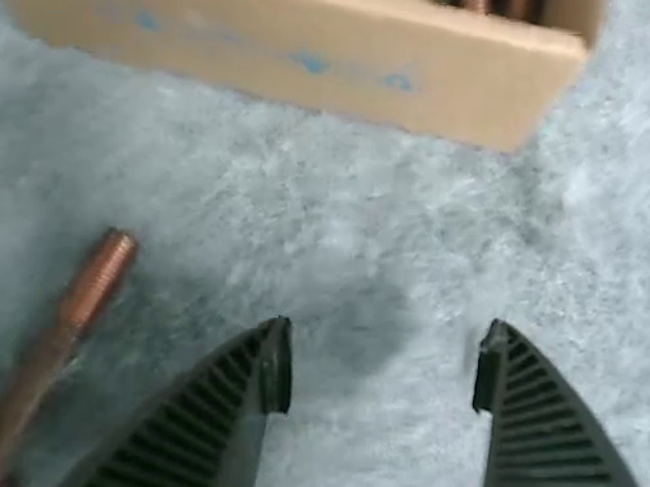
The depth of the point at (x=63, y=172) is 6.7 inches.
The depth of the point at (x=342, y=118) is 6.9 inches.
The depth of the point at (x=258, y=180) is 6.7 inches.
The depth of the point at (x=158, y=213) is 6.5 inches.
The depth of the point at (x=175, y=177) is 6.7 inches.
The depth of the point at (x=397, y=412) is 6.0 inches.
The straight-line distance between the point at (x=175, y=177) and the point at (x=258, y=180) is 0.9 inches.
